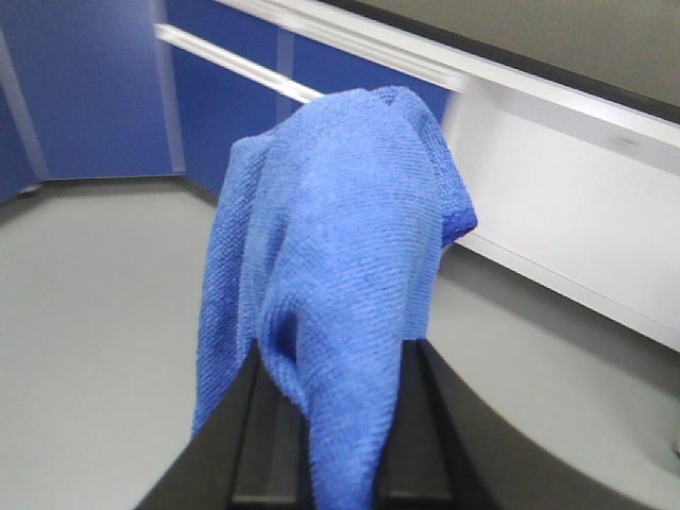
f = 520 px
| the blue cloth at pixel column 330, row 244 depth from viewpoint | 4 inches |
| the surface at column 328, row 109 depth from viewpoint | 5 inches |
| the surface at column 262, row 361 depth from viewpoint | 4 inches |
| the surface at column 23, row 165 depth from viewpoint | 59 inches |
